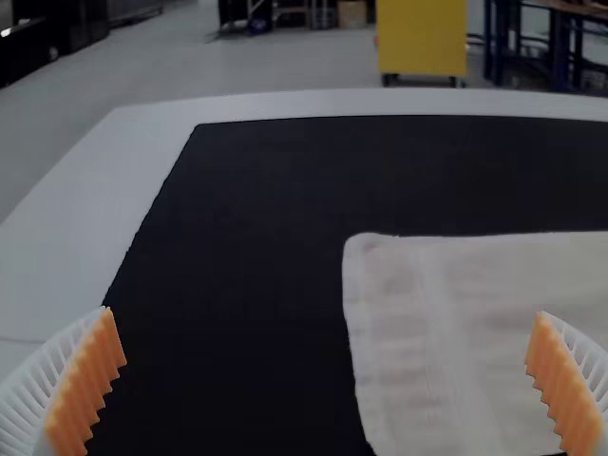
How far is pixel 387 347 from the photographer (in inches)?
15.01

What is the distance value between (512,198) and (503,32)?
3.911 meters

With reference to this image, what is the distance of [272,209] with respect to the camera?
0.577 m

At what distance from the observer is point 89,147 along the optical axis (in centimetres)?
80.7

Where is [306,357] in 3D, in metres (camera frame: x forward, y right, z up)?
(0.374, -0.016, -0.087)

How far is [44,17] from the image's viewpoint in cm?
463.8

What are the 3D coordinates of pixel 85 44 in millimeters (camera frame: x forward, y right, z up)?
(5328, -2958, 2356)

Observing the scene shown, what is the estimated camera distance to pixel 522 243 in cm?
50.0

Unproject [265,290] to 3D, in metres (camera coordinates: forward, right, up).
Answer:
(0.449, -0.053, -0.045)

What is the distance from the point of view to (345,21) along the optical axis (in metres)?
5.416

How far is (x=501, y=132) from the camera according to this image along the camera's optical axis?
0.790m

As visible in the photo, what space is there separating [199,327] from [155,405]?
0.089 m

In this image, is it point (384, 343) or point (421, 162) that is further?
point (421, 162)

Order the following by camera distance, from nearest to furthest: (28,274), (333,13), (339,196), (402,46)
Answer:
(28,274), (339,196), (402,46), (333,13)

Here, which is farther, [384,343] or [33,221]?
[33,221]

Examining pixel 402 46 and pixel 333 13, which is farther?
pixel 333 13

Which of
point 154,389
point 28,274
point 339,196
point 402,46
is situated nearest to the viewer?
point 154,389

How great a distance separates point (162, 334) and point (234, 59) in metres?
4.342

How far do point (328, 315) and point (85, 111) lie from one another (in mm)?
3609

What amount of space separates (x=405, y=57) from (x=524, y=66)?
1349 mm

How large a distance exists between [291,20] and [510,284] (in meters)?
5.634

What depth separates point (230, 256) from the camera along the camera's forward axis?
495 millimetres

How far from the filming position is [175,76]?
3954 millimetres
